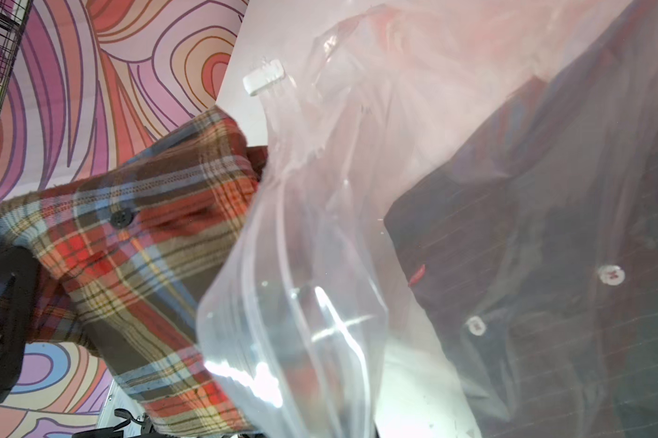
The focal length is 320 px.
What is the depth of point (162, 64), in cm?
61.6
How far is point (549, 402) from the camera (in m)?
0.186
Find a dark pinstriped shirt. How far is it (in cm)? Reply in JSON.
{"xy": [650, 304], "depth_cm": 17.4}
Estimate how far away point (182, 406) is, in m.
0.215
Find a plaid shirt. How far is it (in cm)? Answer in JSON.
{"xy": [128, 256], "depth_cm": 19.6}
